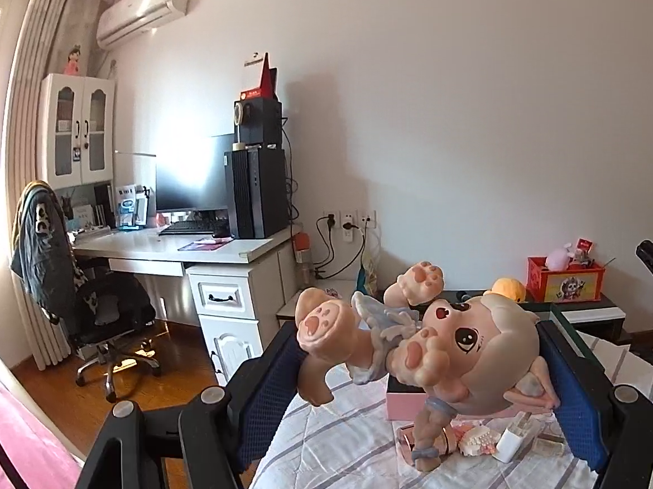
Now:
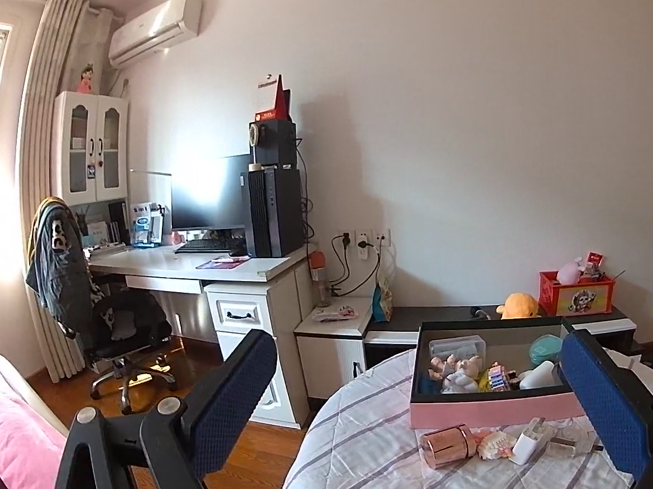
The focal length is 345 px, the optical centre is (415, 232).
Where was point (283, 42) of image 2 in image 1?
[271, 21]
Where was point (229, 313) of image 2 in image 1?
[211, 296]
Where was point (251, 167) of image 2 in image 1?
[235, 147]
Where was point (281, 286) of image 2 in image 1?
[263, 268]
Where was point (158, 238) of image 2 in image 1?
[142, 220]
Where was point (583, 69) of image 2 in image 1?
[577, 54]
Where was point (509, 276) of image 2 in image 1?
[498, 260]
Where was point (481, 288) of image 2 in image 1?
[470, 271]
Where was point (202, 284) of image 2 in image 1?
[184, 266]
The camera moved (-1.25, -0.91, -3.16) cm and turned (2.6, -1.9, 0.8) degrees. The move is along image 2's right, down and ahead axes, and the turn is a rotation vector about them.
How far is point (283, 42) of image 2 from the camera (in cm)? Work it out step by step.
In image 1: (271, 21)
Lens distortion: too large to triangulate
Estimated depth: about 154.4 cm
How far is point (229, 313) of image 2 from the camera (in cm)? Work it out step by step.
In image 1: (211, 296)
Lens distortion: too large to triangulate
Estimated depth: about 116.5 cm
